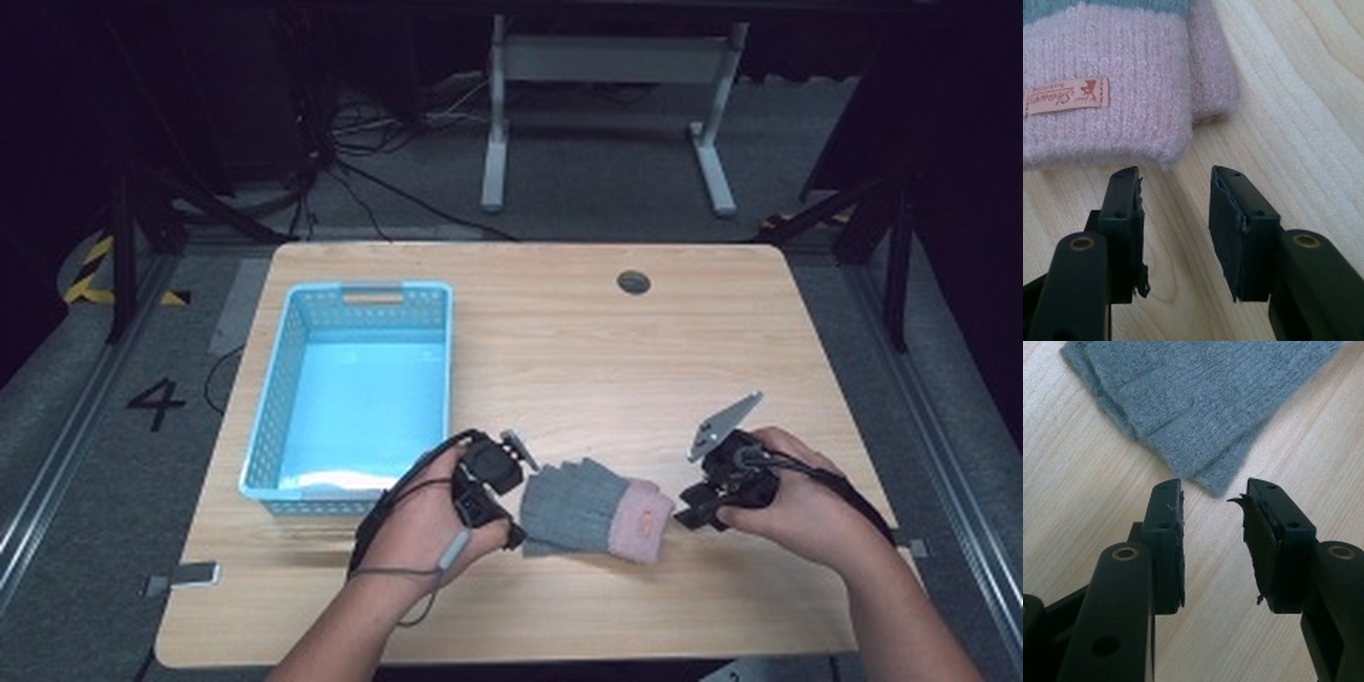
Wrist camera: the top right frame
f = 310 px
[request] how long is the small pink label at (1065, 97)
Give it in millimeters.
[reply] 32
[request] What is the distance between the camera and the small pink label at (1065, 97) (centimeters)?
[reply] 10.9
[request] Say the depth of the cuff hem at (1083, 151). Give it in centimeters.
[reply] 10.8
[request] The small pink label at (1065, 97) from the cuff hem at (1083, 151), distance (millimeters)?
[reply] 20
